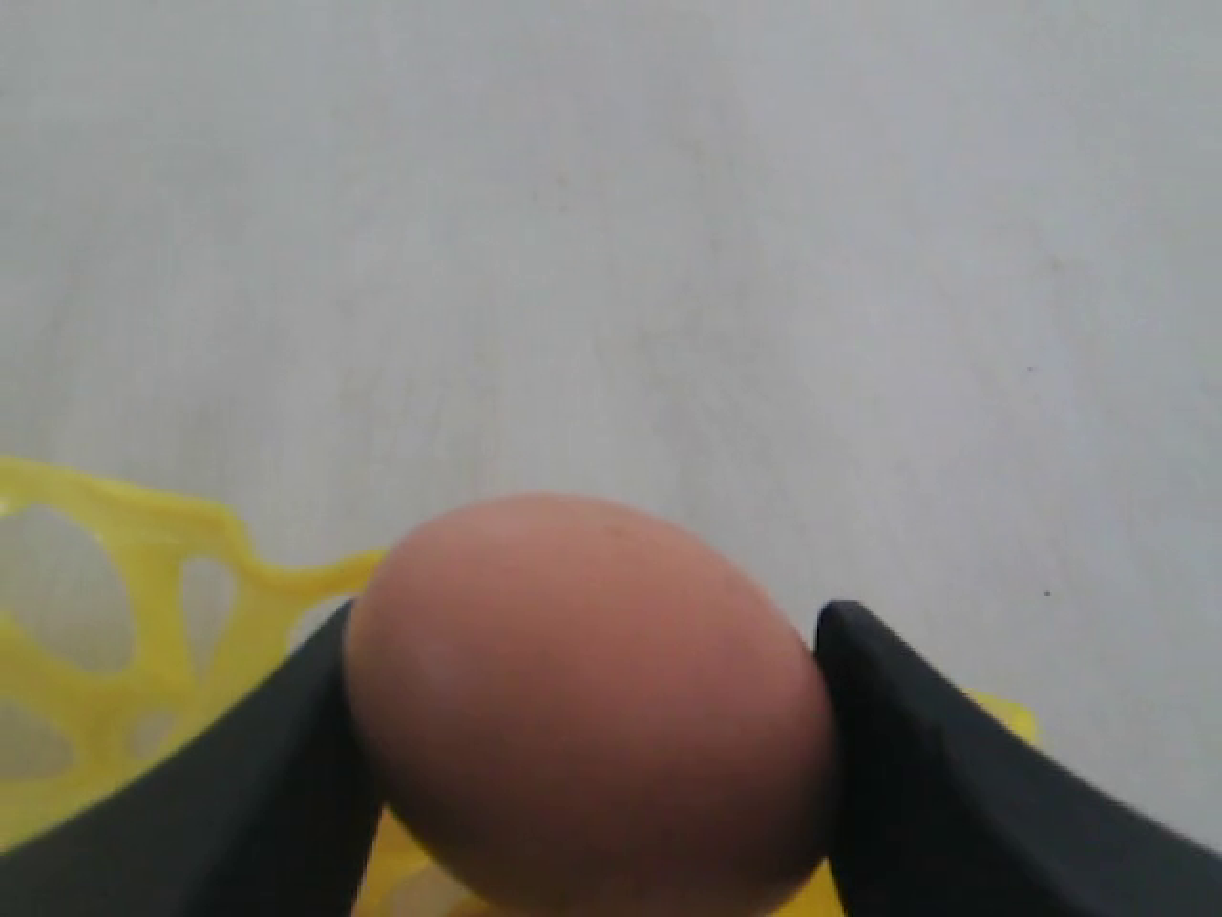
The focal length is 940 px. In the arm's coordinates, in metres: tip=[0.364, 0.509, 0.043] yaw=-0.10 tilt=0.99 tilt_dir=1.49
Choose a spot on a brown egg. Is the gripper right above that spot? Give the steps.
Brown egg: at (594, 707)
Spot straight below the gripper: (604, 672)
Gap right in the image ≈ -0.001 m
Gap up in the image ≈ -0.013 m
Image right, in the arm's axes = (cos(yaw), sin(yaw)) = (cos(-0.10), sin(-0.10)) = (0.995, -0.100)
Image up, in the arm's axes = (-sin(yaw), cos(yaw)) = (0.100, 0.995)
Move = gap right × image right + gap up × image up = -0.001 × (0.995, -0.100) + (-0.013) × (0.100, 0.995) = (-0.002, -0.013) m
New position = tip + move = (0.364, 0.509) + (-0.002, -0.013) = (0.362, 0.496) m
Length of the move = √((-0.002)² + (-0.013)²) = 0.013 m
Lined up (within 0.02 m)? 0.013 < 0.02, so yes
